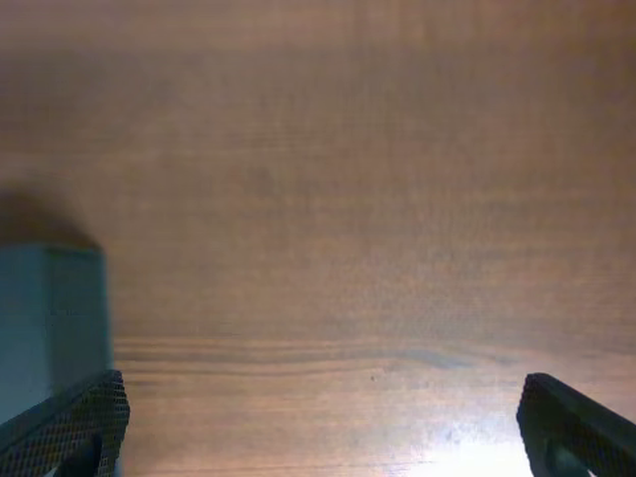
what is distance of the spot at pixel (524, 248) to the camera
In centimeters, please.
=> Looks like 35.5 cm.
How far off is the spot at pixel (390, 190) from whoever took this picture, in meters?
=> Roughly 0.356 m.
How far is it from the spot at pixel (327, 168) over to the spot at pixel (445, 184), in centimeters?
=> The distance is about 9.9 cm.
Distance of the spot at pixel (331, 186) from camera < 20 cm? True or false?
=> False.
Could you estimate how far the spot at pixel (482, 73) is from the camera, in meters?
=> Depth: 0.368 m.
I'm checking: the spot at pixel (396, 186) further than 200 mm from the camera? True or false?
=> True.
